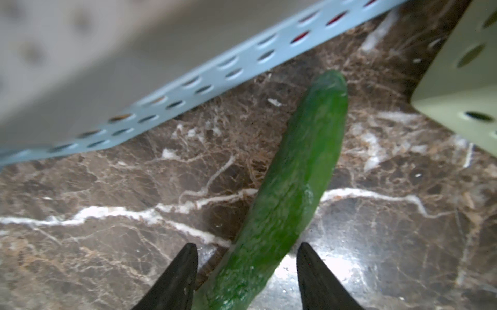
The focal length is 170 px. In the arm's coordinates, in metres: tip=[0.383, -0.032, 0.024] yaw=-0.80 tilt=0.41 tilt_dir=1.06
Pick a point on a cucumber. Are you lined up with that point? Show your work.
Cucumber: at (263, 250)
Where the gripper would land: (245, 255)
Offset right in the picture: about 0.009 m
Offset up in the picture: about 0.009 m
Picture right, in the arm's axes = (cos(yaw), sin(yaw)) = (cos(-0.80), sin(-0.80)) = (0.697, -0.717)
Picture up, in the arm's axes = (-sin(yaw), cos(yaw)) = (0.717, 0.697)
Move = offset right * picture right + offset up * picture up = 0.009 * (0.697, -0.717) + 0.009 * (0.717, 0.697) = (0.013, 0.000) m
New position = tip + move = (0.383, -0.032) + (0.013, 0.000) = (0.396, -0.032) m
Length of the move = sqrt(0.013^2 + 0.000^2) = 0.013 m
Lined up (within 0.02 m)? 0.013 < 0.02, so yes
